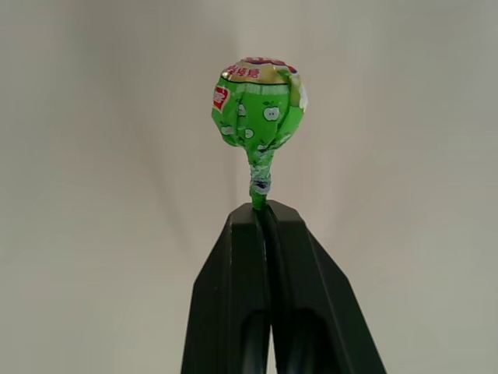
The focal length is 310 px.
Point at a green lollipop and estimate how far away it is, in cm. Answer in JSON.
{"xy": [257, 108], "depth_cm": 7.9}
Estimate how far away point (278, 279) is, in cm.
6.6
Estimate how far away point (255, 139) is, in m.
0.08
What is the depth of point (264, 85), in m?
0.08
